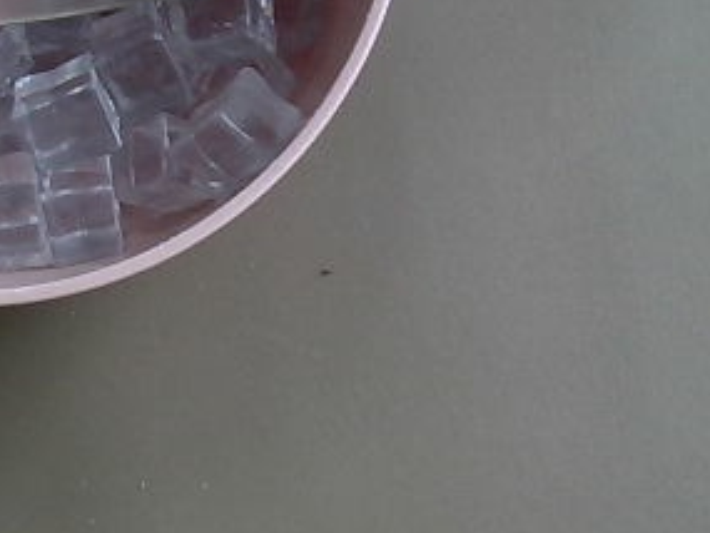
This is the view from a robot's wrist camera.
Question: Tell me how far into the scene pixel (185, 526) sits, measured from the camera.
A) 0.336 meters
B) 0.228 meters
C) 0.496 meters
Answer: A) 0.336 meters

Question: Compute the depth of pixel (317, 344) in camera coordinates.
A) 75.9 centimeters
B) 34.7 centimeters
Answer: B) 34.7 centimeters

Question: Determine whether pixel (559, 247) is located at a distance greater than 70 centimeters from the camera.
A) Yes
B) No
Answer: B) No

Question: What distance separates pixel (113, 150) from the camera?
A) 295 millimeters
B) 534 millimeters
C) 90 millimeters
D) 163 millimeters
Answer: A) 295 millimeters

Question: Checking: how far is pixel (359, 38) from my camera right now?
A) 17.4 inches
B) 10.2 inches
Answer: B) 10.2 inches

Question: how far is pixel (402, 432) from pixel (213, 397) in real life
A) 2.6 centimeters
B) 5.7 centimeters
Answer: B) 5.7 centimeters

